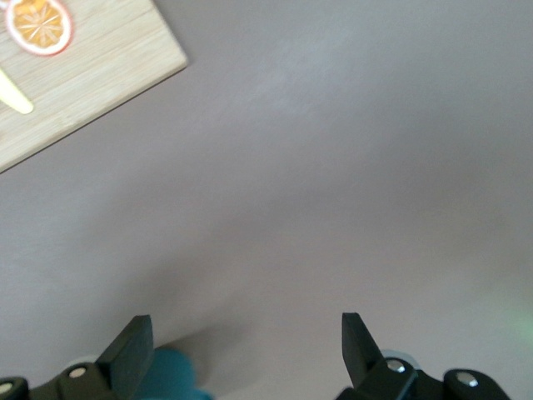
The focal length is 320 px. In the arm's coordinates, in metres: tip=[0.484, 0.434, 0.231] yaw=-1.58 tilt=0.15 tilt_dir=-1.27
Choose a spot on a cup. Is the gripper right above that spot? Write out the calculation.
Cup: pixel (170, 375)
Spot straight below the gripper: (230, 237)
Offset right in the image: about -0.071 m
Offset up in the image: about -0.142 m
Image right, in the arm's axes = (cos(yaw), sin(yaw)) = (cos(-1.58), sin(-1.58)) = (-0.009, -1.000)
Image up, in the arm's axes = (-sin(yaw), cos(yaw)) = (1.000, -0.009)
Move = offset right * image right + offset up * image up = -0.071 * (-0.009, -1.000) + (-0.142) * (1.000, -0.009) = (-0.141, 0.072) m
Target = tip + move = (0.484, 0.434) + (-0.141, 0.072) = (0.343, 0.506) m
Length of the move = sqrt((-0.141)^2 + 0.072^2) = 0.158 m
Lined up (within 0.02 m)? 0.158 >= 0.02, so no
